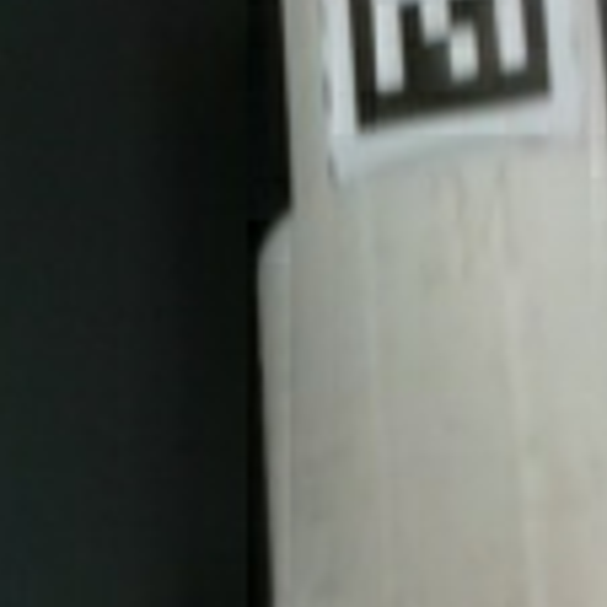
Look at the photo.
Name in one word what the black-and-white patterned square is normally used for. Tracking
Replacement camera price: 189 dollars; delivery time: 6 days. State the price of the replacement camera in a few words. 189 dollars
Check which of the point at 169,427 and the point at 464,158 is farther from the camera. point at 169,427
Please tell me the depth of the spot located at 448,351 as seen from the camera. I need it in centimetres. A rough figure will do. Just the number. 7
Find the distance between the point at 185,158 and the camera. I need it in centimetres. A rough figure will do. Just the number. 12
Quick one: depth of the point at 94,314? I need it in centimetres. A rough figure will do. Just the number. 12
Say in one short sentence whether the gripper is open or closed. I can't tell, because no gripper jaws can be clearly made out in the photo.
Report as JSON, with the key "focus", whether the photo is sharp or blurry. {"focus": "blurry"}
